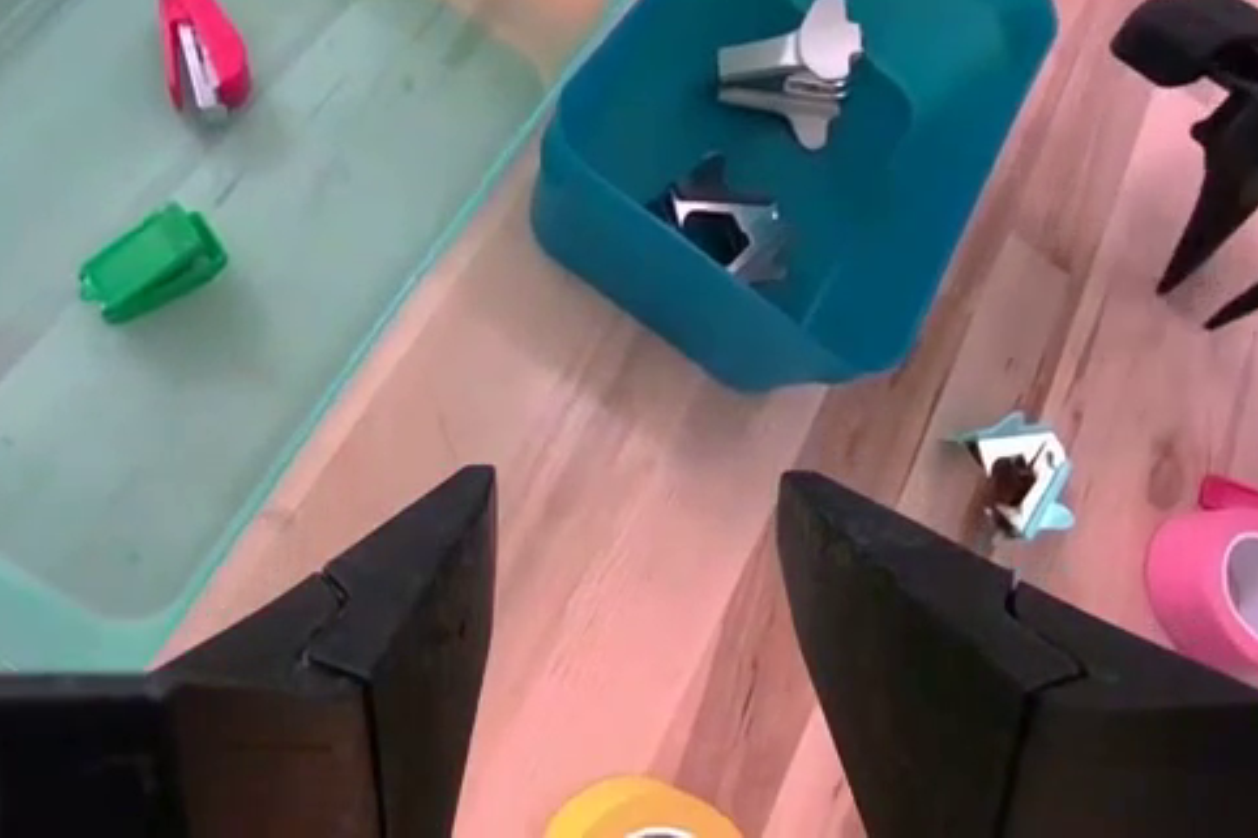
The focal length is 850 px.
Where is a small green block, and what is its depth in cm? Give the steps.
Pixel: (163, 259)
Endpoints: (93, 301), (210, 228)
Size in pixels = sqrt((210 - 93)**2 + (301 - 228)**2) = 138 px
Real size ~ 3.8 cm
Distance = focal length * real size / size in pixels = 850 * 3.8 / 138 = 23.4 cm
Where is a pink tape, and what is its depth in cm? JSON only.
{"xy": [1235, 593], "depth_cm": 32.8}
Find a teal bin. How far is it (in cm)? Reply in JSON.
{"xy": [953, 11], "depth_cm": 33.2}
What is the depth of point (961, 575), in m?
0.07
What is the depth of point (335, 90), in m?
0.29
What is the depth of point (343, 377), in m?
0.27
